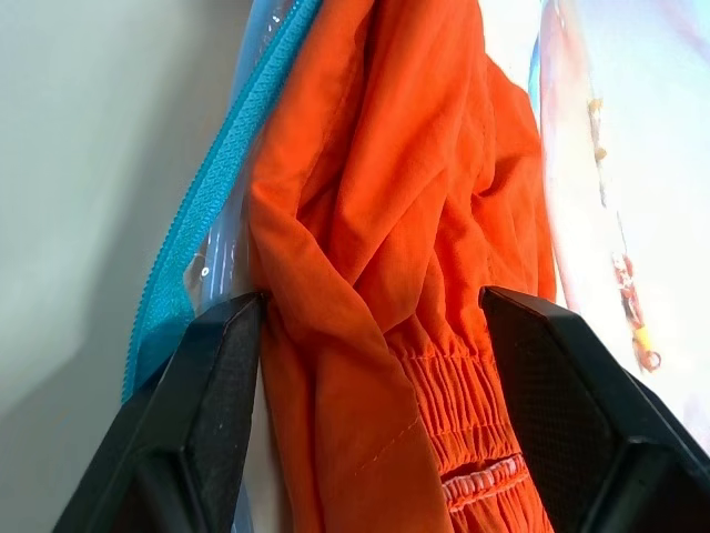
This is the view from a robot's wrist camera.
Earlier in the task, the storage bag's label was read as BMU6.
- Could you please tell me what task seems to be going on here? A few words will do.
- Handling a garment, perhaps packing or unpacking it
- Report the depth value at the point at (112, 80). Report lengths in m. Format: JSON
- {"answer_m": 0.111}
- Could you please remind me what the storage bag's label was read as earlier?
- BMU6
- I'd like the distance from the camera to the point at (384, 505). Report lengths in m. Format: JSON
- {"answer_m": 0.086}
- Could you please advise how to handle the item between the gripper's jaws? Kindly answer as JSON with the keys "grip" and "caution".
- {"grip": "Close gently on a thick bunch of folds", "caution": "Lift slowly and avoid catching the nearby edging or plastic"}
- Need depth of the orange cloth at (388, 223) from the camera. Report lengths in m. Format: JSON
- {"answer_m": 0.107}
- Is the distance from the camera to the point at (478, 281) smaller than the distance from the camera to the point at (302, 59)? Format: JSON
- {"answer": false}
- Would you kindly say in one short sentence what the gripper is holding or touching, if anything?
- The gripper's jaws are on either side of a bunched orange fabric item and seem to be grasping or about to grasp it.
